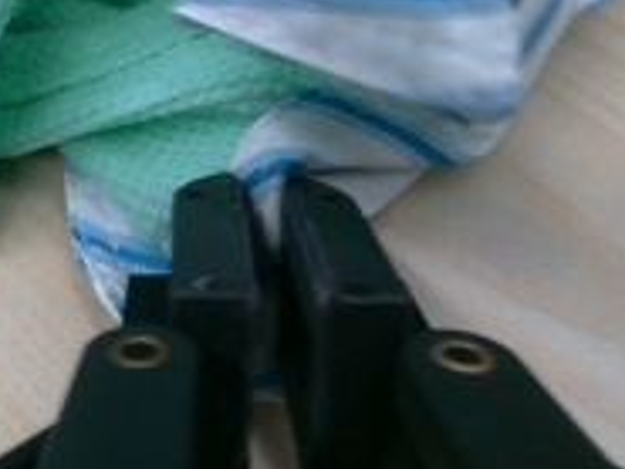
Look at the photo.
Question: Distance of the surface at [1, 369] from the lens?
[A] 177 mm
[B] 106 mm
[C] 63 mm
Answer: [B] 106 mm

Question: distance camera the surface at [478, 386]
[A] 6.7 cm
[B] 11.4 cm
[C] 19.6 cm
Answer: [A] 6.7 cm

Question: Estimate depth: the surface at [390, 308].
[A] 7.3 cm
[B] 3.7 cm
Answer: [A] 7.3 cm

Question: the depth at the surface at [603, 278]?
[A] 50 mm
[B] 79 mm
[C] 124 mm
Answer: [C] 124 mm

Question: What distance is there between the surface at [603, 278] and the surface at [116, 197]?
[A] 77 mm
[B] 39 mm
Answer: [A] 77 mm

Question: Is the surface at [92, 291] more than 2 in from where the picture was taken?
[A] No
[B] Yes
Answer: [B] Yes

